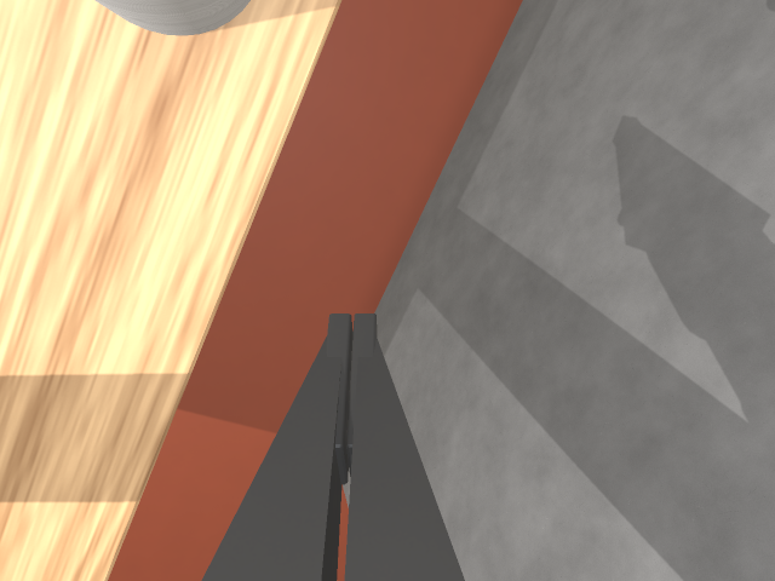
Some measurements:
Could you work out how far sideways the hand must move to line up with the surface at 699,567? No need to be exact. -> 20 cm right.
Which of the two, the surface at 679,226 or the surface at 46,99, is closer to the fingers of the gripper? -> The surface at 46,99.
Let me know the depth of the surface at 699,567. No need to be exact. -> Approximately 34 cm.
